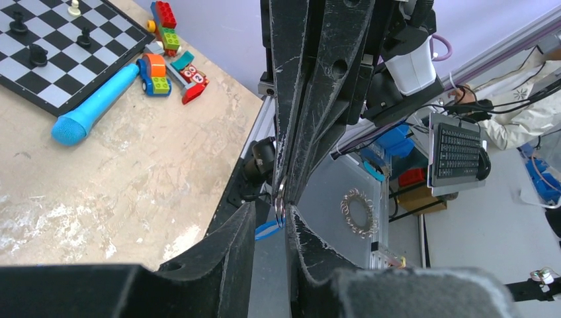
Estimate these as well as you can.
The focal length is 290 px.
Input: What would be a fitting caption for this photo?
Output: A robot gripper hovers at the edge of a wooden table holding a chessboard and colorful toys, with a cluttered lab behind it.
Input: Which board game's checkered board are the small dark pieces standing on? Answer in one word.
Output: Chess
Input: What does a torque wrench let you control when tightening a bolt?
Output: It lets you control how much turning force is applied to the bolt.
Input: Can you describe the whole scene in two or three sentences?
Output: A dark mechanical gripper reaches in over the edge of a light wooden table in a tilted view of a room. On the table are a black-and-white chessboard with a few pieces, a blue microphone-shaped object and some colorful toy blocks. Beyond the table are a grey floor, a keyboard, cables and assorted equipment.
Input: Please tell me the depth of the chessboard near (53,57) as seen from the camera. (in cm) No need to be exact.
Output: Approximately 53 centimeters.
